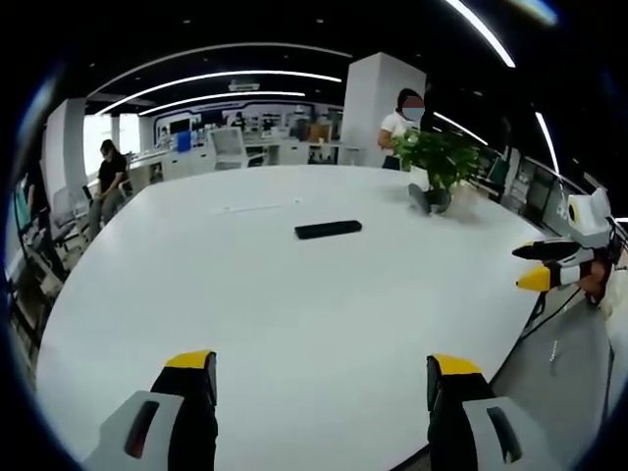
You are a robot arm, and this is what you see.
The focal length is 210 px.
Need depth of the spot at (415, 229) from the camera. Give it in centimetres. A rough figure will do. Number only.
50
Which is nearer to the camera, would you say: the black remote control @ (328, 230) or the big white table @ (294, 304)?
big white table
The spot at (421, 221) is it farther from camera than the spot at (339, 155)? Return a boolean.
False
